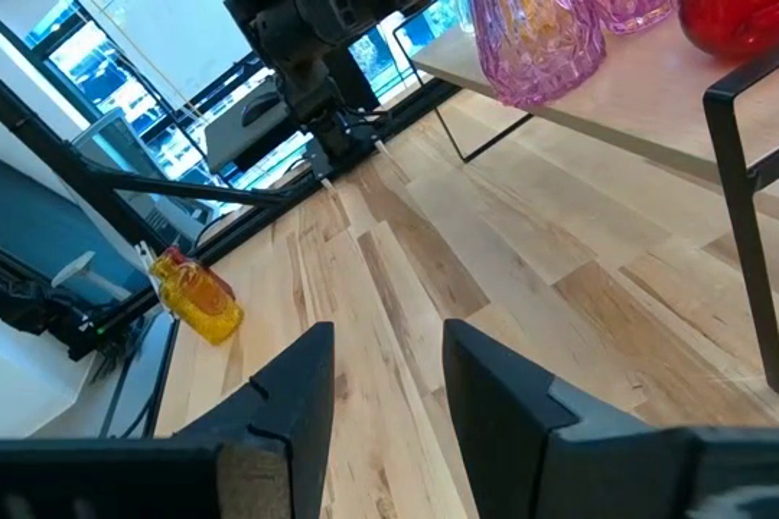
**Question:** To hide the pink vase near (540, 35), which half of the photo should you cover, the left or right?
**Answer:** Right.

**Question:** Viewing the camera frame correctly, on which side of the gripper is the red vase near (732, 28), left or right?
**Answer:** Right.

**Question:** Is the claim 'the pink vase near (540, 35) is not on the right side of the photo' correct?
**Answer:** No.

